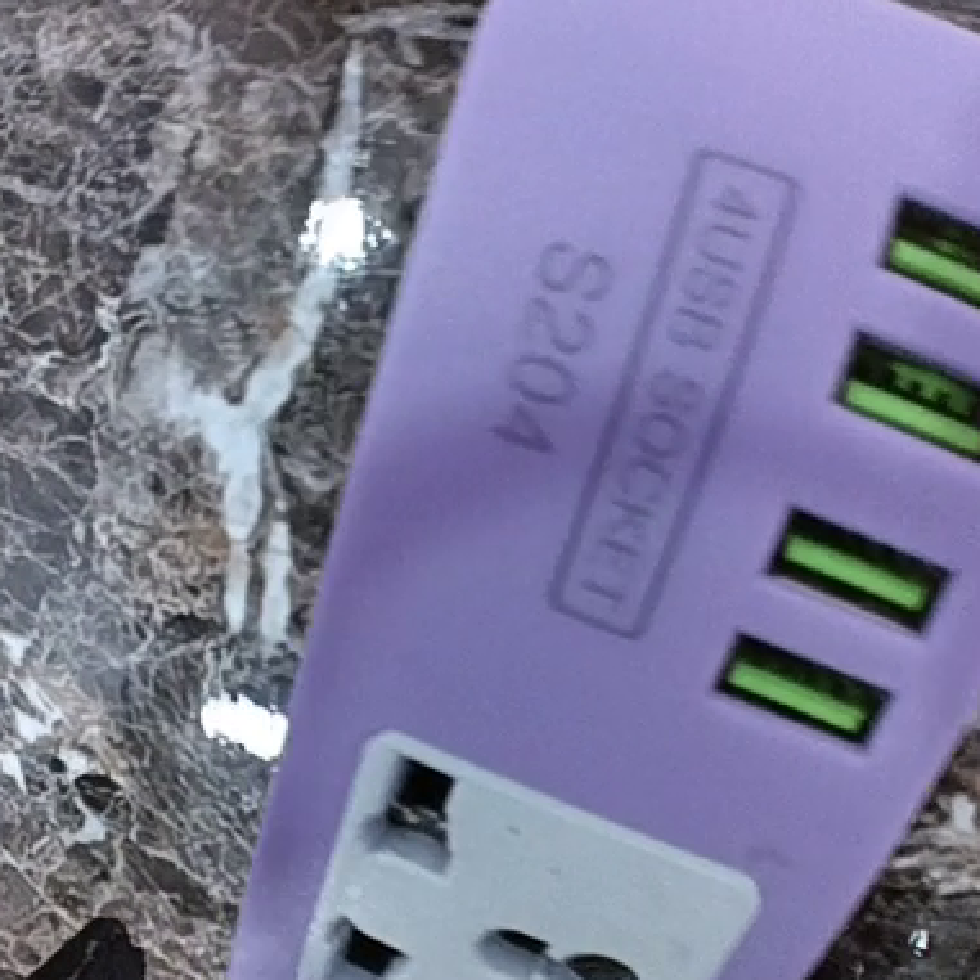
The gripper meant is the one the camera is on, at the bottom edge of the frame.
To center the purple power strip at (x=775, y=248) on the tool axis, the gripper moves 21 mm to the right and 81 mm up.
Your fingertips get to the socket at (x=536, y=942) if you move the hand 9 mm to the right, 23 mm up and 13 mm back.
